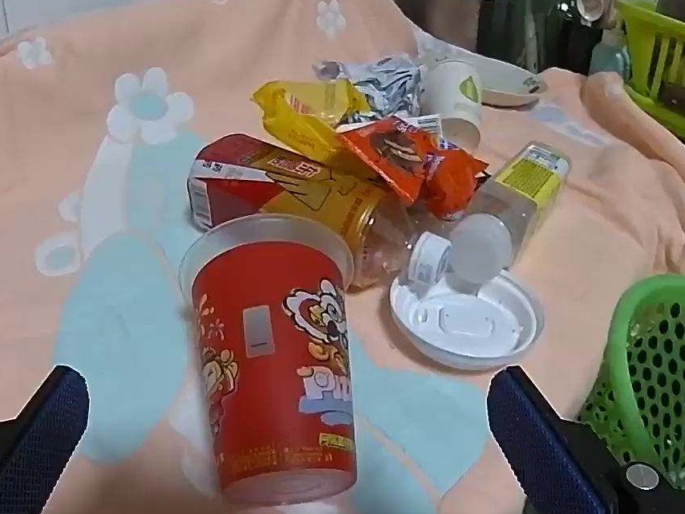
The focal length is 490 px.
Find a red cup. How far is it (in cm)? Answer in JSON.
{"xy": [265, 279], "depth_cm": 21.3}
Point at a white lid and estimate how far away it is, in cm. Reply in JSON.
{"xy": [487, 327], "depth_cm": 27.1}
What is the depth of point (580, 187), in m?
0.395
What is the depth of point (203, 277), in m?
0.231
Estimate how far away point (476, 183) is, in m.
0.321
